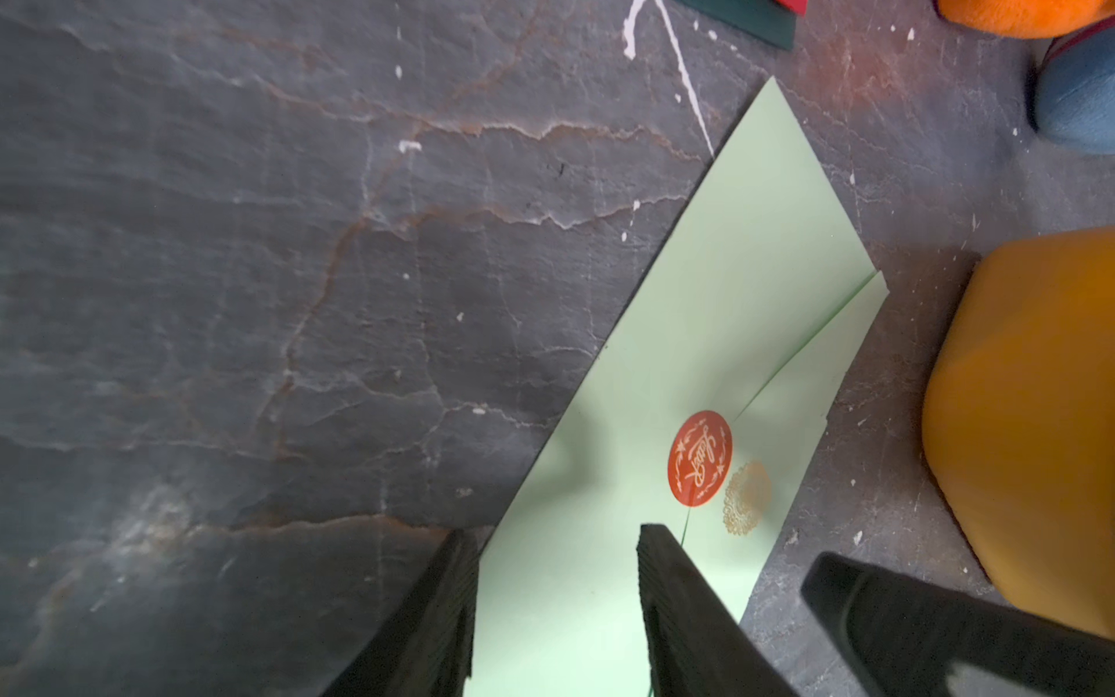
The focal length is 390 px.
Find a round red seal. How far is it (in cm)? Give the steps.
Position in the image: (698, 459)
Edges: (683, 504), (716, 413)
Size in the image = √((716 - 683)² + (504 - 413)²) = 97 px
True size ≈ 3.1 cm
Depth = focal length × true size / size in the image = 390 × 3.1 / 97 = 12.5 cm
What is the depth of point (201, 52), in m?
0.07
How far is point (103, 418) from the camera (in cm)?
6.7
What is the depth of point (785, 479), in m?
0.15
